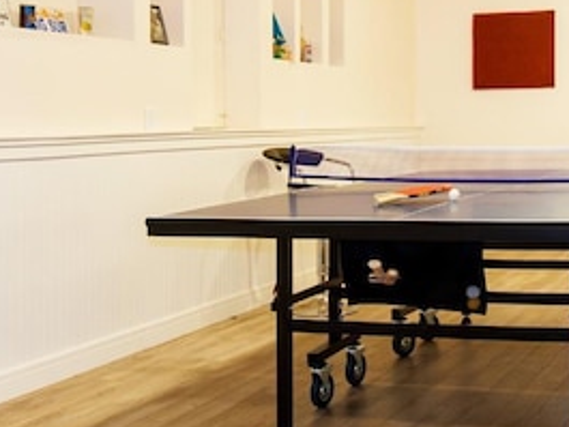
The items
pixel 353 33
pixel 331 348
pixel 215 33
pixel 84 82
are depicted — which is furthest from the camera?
pixel 353 33

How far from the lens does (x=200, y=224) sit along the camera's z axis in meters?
3.19

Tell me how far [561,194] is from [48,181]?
1.94 metres

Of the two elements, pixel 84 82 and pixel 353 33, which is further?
pixel 353 33

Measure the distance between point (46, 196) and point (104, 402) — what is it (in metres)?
0.82

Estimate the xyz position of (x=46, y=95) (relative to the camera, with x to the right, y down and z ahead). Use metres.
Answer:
(-0.96, -0.48, 4.71)

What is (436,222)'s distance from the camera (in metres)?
3.01

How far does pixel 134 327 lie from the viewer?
5117mm

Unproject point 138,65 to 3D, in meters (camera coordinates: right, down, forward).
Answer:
(-0.67, -0.68, 5.29)

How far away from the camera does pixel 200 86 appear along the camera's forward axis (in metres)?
6.26

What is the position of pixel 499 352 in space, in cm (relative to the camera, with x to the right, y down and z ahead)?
(91, 59, 492)

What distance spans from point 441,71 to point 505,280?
2859mm

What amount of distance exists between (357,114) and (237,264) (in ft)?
7.98

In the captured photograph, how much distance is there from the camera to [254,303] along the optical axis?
20.1ft

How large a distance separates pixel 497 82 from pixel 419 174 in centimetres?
427

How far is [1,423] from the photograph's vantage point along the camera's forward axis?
3.99m

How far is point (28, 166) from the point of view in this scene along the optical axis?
14.4ft

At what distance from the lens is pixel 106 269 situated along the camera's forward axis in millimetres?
4910

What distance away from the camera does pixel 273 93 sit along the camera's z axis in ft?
21.9

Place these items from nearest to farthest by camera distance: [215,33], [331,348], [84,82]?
1. [331,348]
2. [84,82]
3. [215,33]

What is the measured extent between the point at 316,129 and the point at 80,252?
107 inches

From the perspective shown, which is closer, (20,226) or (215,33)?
(20,226)

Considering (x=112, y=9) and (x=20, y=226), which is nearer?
(x=20, y=226)
